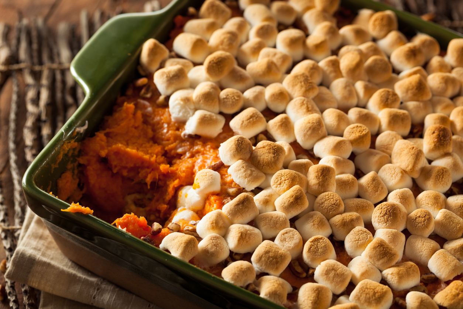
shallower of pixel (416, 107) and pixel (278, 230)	pixel (278, 230)
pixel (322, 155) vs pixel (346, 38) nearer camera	pixel (322, 155)
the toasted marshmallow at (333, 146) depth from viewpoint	27 cm
